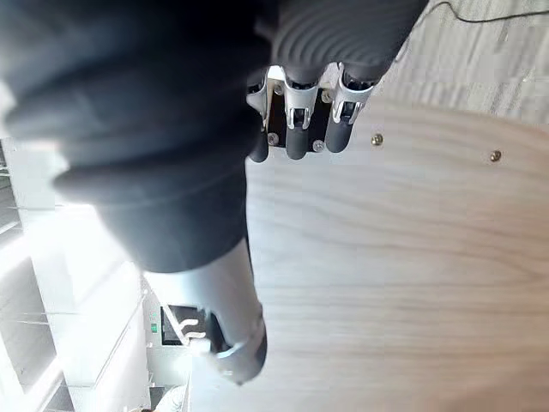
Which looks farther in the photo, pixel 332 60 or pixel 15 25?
pixel 332 60

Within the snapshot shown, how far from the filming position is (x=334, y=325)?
236mm

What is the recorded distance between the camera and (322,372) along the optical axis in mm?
249

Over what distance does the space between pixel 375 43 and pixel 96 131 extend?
69 millimetres

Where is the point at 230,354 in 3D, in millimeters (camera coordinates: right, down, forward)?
(-11, 41, 77)

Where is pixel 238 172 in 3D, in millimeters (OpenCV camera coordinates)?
(-6, -9, 56)

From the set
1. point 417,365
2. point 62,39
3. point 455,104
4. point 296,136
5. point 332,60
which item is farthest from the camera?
point 417,365

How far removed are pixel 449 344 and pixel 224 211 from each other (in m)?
0.29

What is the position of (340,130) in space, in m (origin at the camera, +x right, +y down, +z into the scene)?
(0.041, -0.048, 0.144)

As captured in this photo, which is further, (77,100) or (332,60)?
(332,60)

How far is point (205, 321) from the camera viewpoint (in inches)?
2.63

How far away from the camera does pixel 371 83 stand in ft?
0.37

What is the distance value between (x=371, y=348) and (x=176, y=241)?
255 mm

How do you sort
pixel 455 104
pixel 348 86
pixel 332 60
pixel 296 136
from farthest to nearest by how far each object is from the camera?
pixel 455 104 → pixel 296 136 → pixel 348 86 → pixel 332 60

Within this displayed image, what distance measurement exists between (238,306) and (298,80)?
9.7cm

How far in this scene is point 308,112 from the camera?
13.3cm

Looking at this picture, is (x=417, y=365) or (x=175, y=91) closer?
(x=175, y=91)

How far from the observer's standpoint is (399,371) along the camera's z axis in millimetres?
255

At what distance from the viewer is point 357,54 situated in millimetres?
70

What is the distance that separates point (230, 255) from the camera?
0.06 m

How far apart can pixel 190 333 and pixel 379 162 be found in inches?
7.31

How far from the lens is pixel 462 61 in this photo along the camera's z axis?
177 mm
